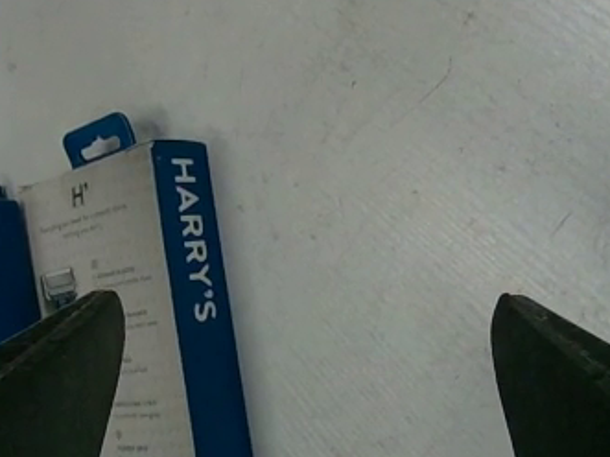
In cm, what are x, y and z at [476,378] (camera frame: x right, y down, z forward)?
(6.1, 5.4, 26.1)

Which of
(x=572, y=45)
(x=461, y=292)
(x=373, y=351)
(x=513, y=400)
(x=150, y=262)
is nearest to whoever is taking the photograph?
(x=513, y=400)

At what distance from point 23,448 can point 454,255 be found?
7.44 inches

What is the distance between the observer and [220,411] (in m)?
0.319

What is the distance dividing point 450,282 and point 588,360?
0.539 ft

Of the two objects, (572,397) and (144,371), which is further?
(144,371)

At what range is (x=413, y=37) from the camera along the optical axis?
0.270 m

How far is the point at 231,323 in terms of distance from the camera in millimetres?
332

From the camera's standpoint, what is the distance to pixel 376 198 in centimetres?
28.3

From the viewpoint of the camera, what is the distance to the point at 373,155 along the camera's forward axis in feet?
0.930

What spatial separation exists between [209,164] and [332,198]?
7.2cm

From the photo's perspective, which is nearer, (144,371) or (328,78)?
(328,78)

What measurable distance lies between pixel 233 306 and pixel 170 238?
1.76 inches

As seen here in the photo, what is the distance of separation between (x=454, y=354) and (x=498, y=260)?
0.039 m

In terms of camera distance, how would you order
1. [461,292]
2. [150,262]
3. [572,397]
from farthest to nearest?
[150,262], [461,292], [572,397]

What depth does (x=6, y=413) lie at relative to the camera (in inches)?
3.76

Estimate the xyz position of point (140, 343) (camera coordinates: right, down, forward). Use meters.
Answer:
(-0.072, 0.051, 0.322)

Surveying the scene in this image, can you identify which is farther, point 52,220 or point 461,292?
point 52,220

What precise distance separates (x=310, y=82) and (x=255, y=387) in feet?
0.450

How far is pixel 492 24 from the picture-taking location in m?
0.251

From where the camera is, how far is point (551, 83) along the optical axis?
0.784ft

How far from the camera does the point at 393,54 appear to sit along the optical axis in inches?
10.84

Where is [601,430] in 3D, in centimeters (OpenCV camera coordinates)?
(3.8, 2.6, 9.2)
